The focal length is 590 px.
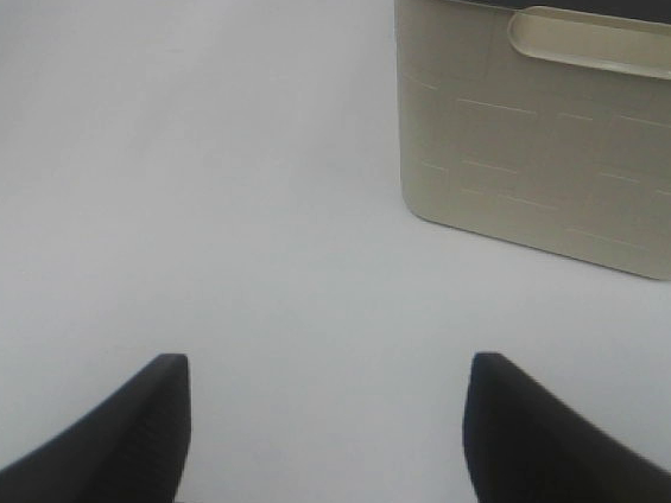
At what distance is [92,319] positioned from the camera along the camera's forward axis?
1.391 ft

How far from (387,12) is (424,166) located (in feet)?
1.100

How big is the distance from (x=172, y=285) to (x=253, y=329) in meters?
0.075

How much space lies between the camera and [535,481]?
0.089 meters

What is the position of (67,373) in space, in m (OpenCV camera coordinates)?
(-0.178, 0.081, 0.397)

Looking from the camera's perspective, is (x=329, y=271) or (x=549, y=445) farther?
(x=329, y=271)

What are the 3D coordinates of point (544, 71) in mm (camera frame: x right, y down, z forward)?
(109, -94, 311)

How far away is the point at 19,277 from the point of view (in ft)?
1.480

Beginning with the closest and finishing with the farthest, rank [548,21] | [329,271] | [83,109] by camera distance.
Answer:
[548,21] → [329,271] → [83,109]

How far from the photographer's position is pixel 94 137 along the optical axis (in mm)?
552

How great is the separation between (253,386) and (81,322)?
0.454 feet

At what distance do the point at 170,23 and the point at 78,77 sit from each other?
0.419 ft

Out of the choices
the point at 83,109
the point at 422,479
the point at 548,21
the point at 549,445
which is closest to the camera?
the point at 549,445

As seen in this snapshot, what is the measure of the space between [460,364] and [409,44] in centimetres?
20.0

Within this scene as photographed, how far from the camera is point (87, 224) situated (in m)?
0.482

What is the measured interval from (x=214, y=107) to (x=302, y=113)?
0.286 feet

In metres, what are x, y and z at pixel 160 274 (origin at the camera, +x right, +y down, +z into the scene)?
(-0.131, 0.017, 0.446)

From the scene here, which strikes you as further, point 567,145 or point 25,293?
point 25,293

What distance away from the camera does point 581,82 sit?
0.308m

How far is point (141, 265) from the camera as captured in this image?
1.486 feet

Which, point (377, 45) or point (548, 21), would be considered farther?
point (377, 45)

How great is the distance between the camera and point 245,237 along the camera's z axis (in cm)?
46.5

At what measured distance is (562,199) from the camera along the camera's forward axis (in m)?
0.384
